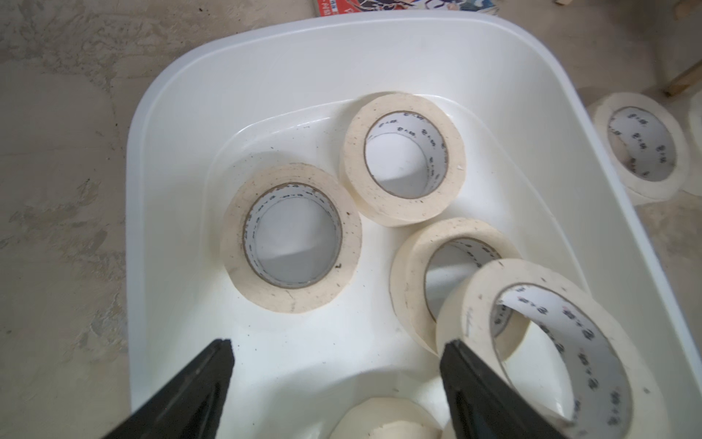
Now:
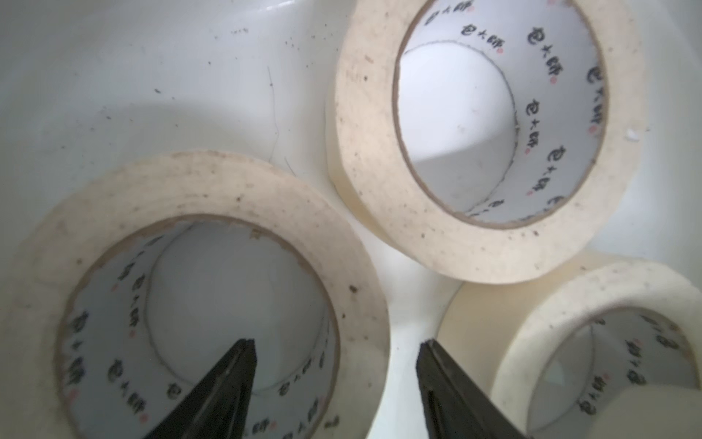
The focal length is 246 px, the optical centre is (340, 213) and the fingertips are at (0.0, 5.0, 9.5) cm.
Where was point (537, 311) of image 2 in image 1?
[424, 233]
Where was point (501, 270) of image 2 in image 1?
[408, 214]
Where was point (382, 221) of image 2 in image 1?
[359, 191]
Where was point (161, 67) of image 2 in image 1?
[274, 139]
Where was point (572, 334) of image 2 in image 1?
[443, 245]
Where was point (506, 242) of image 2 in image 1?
[409, 203]
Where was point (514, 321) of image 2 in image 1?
[416, 239]
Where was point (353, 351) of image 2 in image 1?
[347, 237]
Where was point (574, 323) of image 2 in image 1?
[442, 240]
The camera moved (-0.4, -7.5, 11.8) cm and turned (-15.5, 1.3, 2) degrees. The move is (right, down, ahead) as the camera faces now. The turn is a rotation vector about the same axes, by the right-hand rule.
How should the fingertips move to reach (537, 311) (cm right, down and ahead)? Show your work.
Match in image 1: (424, 233)
Lens distortion: small
Without the rotation = (424, 233) rotated by (15.5, -1.3, -2) degrees = (419, 163)
Shift in y = 163 - 311 = -148 px
Pixels from centre = 163 - 213 = -50 px
Depth = (focal length * move down - pixels from centre * move ahead) / shift = (246 * (-7.5) - (-50) * 11.8) / (-148) = (-1845 - (-590)) / (-148) = -1255 / (-148) = 8.5 cm
Right of the camera ~ 6.8 cm
Down from the camera ~ 3.2 cm
Offset = (right, down, depth) - fingertips = (6.8, 3.2, 8.5) - (0.0, 5.0, 9.5) = (6.8, -1.8, -1.0) cm
Would closing now pinch that exact spot? no
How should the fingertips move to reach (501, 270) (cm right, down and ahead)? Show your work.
Match in image 1: (408, 214)
Lens distortion: small
Without the rotation = (408, 214) rotated by (15.5, -1.3, -2) degrees = (403, 144)
Shift in y = 144 - 270 = -126 px
Pixels from centre = 144 - 213 = -69 px
Depth = (focal length * move down - pixels from centre * move ahead) / shift = (246 * (-7.5) - (-69) * 11.8) / (-126) = (-1845 - (-814.2)) / (-126) = -1030.8 / (-126) = 8.2 cm
Right of the camera = (x - centre x) * depth / focal length = (501 - 340) * 8.2 / 246 = 5.4 cm
Down from the camera = (y - centre y) * depth / focal length = (270 - 213) * 8.2 / 246 = 1.9 cm
Offset = (right, down, depth) - fingertips = (5.4, 1.9, 8.2) - (0.0, 5.0, 9.5) = (5.4, -3.1, -1.3) cm
Would closing now pinch that exact spot? no
